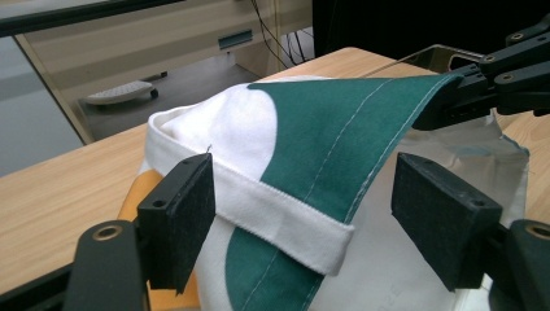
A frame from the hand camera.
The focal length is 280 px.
distance the point at (96, 87) and the point at (244, 161)
A) 1461 mm B) 2336 mm
Answer:
A
From where this photo was taken, how far away is the point at (96, 87)?
A) 1310 mm B) 757 mm
Answer:
A
What's the z-distance of the point at (7, 207) from the camera?
A) 171 mm B) 574 mm C) 383 mm D) 256 mm
Answer:
C
From the camera's point of view, which is nearer: the point at (97, 80) or the point at (523, 83)?
A) the point at (97, 80) B) the point at (523, 83)
Answer:
B
Find the depth of the point at (244, 161).
A) 103 mm B) 147 mm C) 72 mm
Answer:
B
